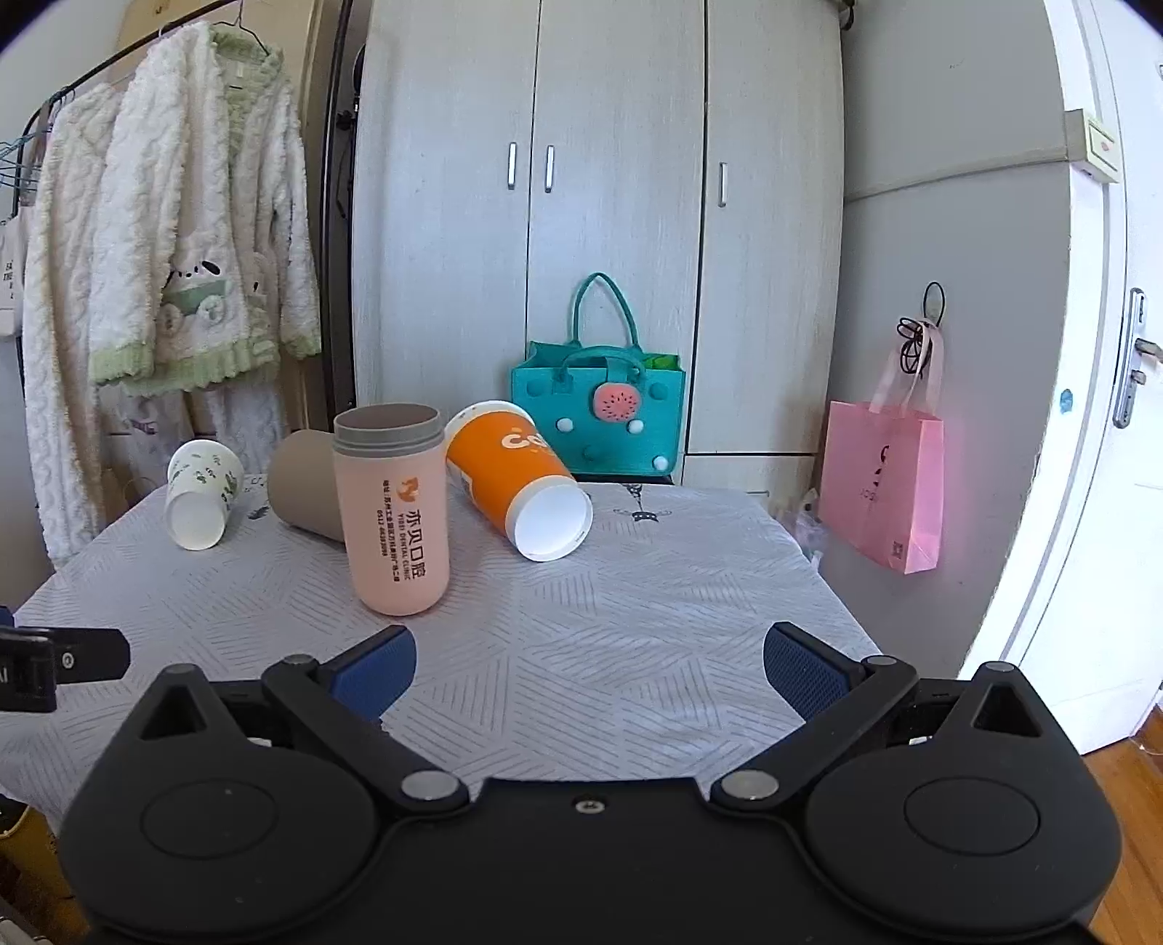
### Looking through the camera, which side of the white floral cup located at x=203, y=474 does the orange cup located at x=510, y=474 not sit on, left or right?
left

### Pushing the orange cup located at x=510, y=474 in a straight line until it touches the white floral cup located at x=203, y=474: which way does the orange cup located at x=510, y=474 travel in the camera's view, left or right?
left

